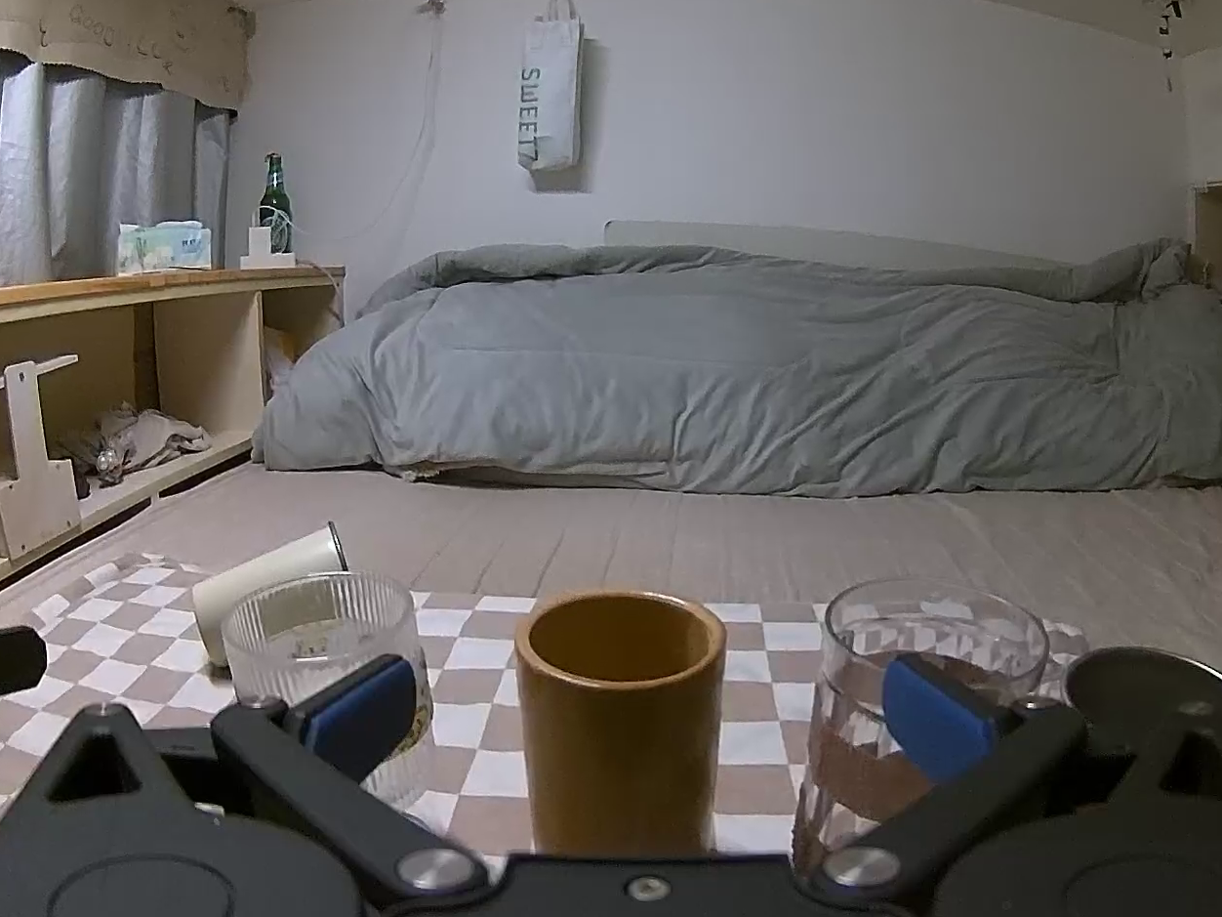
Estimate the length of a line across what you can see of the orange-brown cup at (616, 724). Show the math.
True size ≈ 6.3 cm
Edge pixels: (523, 724), (719, 724)
Apparent size = 719 - 523 = 196 px
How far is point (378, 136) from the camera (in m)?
1.317
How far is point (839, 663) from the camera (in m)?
0.211
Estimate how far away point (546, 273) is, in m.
1.299
